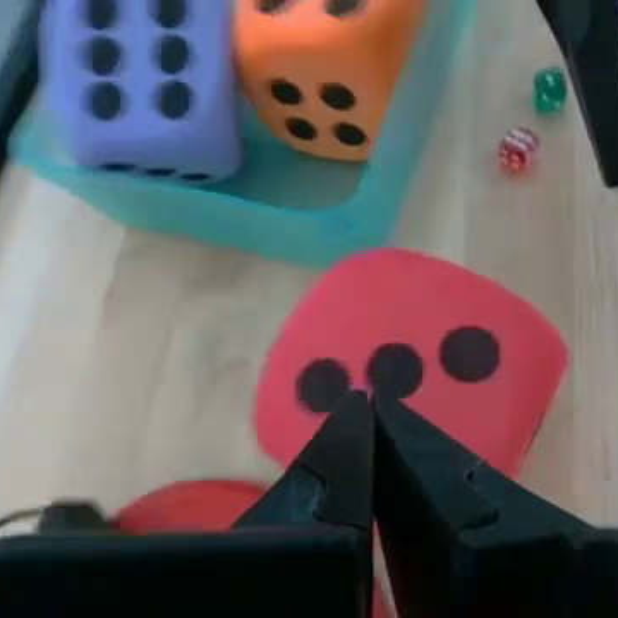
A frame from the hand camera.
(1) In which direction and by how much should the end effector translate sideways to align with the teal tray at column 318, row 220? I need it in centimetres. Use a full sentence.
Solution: The sideways correction needed to align the end effector with the teal tray at column 318, row 220 is 1.0 centimetres left.
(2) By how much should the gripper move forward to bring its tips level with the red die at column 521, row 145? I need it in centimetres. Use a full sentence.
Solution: Along the gripper's pointing direction, the red die at column 521, row 145 lies ahead of the fingertips by 16.6 centimetres.
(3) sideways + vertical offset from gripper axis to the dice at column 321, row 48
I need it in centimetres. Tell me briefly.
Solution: Move 0.9 centimetres left and 7.9 centimetres up.
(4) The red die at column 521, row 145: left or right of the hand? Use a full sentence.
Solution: The lateral correction needed for the red die at column 521, row 145 is to the right.
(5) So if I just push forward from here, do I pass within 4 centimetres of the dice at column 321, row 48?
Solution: No
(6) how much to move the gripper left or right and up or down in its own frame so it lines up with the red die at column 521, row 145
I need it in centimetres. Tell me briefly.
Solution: Move 8.2 centimetres right and 4.2 centimetres up.
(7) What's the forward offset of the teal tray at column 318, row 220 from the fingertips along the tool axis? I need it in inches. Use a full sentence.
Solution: The gripper's remaining advance to be level with the teal tray at column 318, row 220 is 4.9 inches.
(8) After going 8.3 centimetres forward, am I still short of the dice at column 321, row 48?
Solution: Yes
